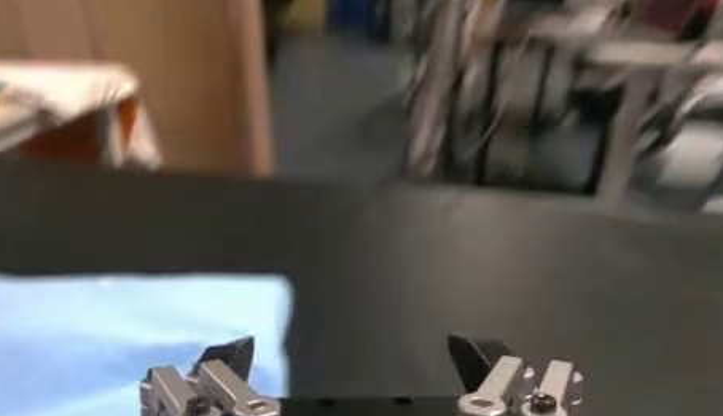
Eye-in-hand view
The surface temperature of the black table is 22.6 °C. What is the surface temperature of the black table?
22.6 °C
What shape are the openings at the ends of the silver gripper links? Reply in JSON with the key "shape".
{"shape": "round"}
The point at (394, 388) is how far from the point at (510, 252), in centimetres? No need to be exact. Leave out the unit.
20
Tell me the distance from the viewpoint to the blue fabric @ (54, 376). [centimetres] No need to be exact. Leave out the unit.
32
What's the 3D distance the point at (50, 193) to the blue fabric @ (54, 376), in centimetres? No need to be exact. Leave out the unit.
33
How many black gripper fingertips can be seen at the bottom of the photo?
There are two black gripper fingertips.
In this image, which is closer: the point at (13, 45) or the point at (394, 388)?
point at (394, 388)
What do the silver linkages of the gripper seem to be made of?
They seem to be made of metal.
